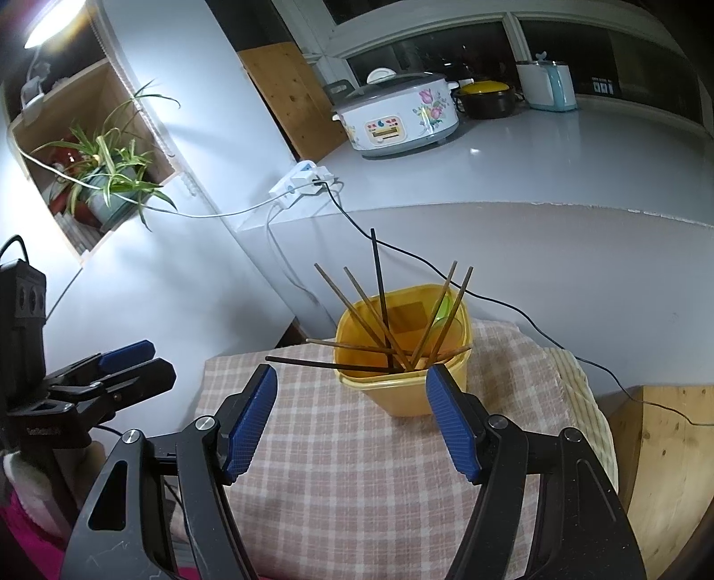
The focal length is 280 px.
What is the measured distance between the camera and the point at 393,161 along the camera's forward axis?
0.495 m

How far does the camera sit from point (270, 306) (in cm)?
71.2

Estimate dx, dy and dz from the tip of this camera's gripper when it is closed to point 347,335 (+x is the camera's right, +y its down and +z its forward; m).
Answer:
(-0.007, 0.009, 0.183)

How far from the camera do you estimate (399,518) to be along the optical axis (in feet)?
0.782

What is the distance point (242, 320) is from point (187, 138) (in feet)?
1.506

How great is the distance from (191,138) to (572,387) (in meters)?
0.809

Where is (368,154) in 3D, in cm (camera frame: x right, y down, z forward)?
(3.4, -30.1, 52.7)

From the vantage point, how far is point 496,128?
46.0cm

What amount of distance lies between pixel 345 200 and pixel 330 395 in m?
0.314

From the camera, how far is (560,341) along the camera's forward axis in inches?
14.55

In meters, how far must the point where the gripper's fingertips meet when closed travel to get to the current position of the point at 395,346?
0.191

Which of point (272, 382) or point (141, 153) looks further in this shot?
point (141, 153)

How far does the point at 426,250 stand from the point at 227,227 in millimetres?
456

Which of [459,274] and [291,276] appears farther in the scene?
[291,276]

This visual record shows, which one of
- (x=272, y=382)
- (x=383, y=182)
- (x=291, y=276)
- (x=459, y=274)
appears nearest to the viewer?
(x=272, y=382)

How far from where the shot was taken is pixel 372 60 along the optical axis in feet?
2.463

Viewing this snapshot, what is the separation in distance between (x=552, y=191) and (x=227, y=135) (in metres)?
0.662

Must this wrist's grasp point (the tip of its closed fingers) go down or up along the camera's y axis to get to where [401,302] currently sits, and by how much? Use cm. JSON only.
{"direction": "up", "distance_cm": 2.8}

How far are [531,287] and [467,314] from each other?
17.3 centimetres

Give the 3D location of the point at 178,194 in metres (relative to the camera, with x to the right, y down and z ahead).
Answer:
(-0.368, -0.215, 0.468)

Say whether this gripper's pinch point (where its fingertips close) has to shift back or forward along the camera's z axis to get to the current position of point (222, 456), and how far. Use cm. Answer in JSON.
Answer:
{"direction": "back", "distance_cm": 7.0}

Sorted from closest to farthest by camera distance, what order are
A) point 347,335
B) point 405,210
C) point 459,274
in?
1. point 347,335
2. point 405,210
3. point 459,274

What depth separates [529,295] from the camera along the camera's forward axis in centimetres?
34.6

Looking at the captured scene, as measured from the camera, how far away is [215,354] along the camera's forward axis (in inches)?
22.79

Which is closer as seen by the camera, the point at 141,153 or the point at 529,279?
the point at 529,279

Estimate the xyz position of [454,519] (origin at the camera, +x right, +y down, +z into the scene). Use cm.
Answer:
(11.4, 24.9, 21.4)

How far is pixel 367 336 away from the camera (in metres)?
0.336
